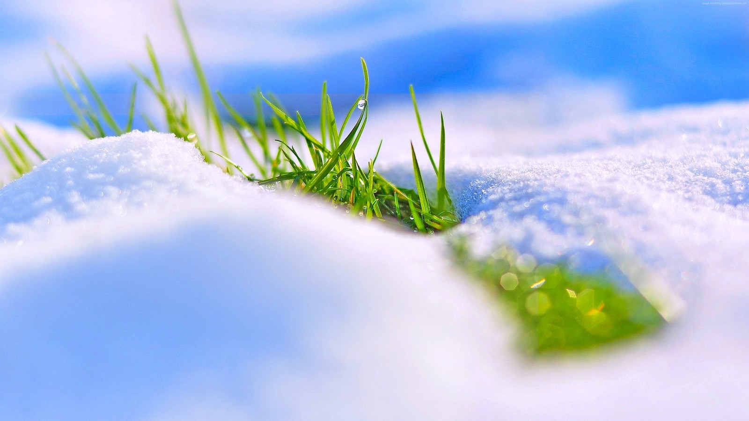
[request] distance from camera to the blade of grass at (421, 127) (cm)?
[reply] Roughly 23.5 centimeters.
